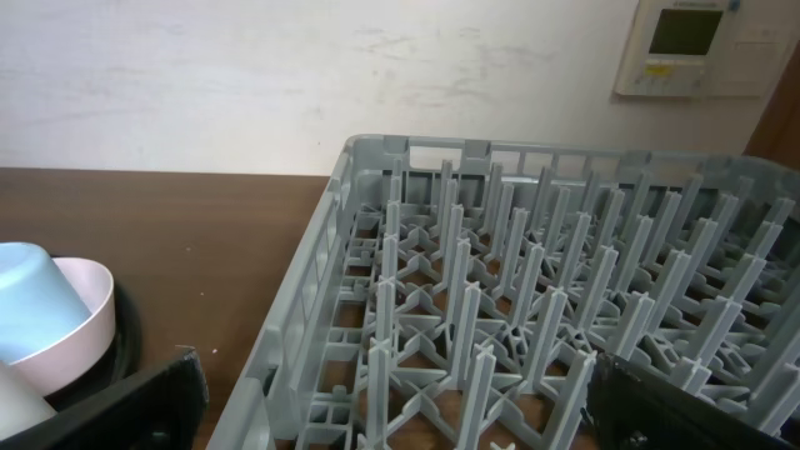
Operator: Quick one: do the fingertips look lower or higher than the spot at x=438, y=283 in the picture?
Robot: Lower
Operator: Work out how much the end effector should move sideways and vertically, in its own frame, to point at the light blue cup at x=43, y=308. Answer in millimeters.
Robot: Left by 230 mm / down by 87 mm
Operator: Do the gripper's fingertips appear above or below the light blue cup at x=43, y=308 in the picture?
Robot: Below
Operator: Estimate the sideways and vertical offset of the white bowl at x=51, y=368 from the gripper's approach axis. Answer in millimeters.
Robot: Left by 225 mm / down by 123 mm
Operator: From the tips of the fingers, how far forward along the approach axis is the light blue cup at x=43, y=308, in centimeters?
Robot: 14.0 cm
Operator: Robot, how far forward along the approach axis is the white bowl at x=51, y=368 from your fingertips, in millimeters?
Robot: 125 mm
